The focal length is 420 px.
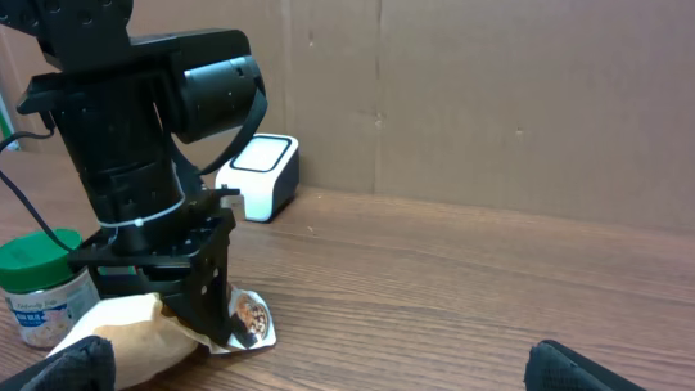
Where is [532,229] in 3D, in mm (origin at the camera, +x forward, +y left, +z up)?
(553, -242, -45)

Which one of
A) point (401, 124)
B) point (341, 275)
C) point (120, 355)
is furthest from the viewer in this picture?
point (401, 124)

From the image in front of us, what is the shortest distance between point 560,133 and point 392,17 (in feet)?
0.875

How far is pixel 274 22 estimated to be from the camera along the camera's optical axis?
611 mm

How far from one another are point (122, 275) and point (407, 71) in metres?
0.446

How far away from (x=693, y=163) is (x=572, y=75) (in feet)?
0.595

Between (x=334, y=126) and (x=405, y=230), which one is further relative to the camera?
(x=334, y=126)

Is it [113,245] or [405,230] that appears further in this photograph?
[405,230]

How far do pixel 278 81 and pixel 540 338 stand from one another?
0.494m

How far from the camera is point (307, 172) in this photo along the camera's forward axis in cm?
68.9

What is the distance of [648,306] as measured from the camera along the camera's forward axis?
16.15 inches

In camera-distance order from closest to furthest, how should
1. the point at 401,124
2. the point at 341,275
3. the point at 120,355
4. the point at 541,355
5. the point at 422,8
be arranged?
the point at 541,355 → the point at 120,355 → the point at 341,275 → the point at 422,8 → the point at 401,124

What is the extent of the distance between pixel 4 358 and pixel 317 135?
466 millimetres

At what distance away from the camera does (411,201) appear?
634 millimetres

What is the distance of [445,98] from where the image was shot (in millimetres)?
578

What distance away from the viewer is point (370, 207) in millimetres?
613

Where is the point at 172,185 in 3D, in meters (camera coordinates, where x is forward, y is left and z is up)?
(0.276, 0.118, 0.006)

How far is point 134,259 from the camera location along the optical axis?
26.4 cm

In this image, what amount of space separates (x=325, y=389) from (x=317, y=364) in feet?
0.085

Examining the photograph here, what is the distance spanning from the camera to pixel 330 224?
0.564 meters

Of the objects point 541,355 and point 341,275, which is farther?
point 341,275

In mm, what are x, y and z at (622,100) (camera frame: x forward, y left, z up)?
(518, -333, 114)

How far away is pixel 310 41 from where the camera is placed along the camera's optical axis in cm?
60.5
